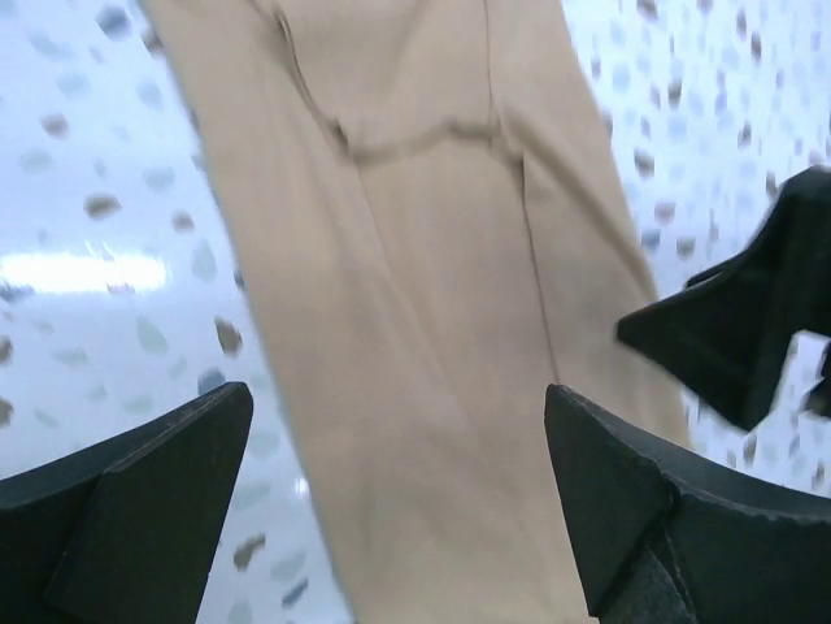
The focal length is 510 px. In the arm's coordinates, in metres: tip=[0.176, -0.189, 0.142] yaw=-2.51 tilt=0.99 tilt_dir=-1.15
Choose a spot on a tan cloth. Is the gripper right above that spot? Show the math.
Tan cloth: pixel (410, 168)
Spot straight below the gripper: (331, 387)
Offset right in the picture ≈ 0.043 m
Offset up in the picture ≈ 0.128 m
Picture right, in the arm's axes = (cos(yaw), sin(yaw)) = (cos(-2.51), sin(-2.51)) = (-0.807, -0.590)
Picture up, in the arm's axes = (-sin(yaw), cos(yaw)) = (0.590, -0.807)
Move = offset right · picture right + offset up · picture up = 0.043 · (-0.807, -0.590) + 0.128 · (0.590, -0.807) = (0.041, -0.129) m
New position = tip + move = (0.176, -0.189) + (0.041, -0.129) = (0.217, -0.318) m
Distance to move = √(0.041² + (-0.129)²) = 0.135 m
Lined up (within 0.02 m)? 0.135 ≥ 0.02, so no
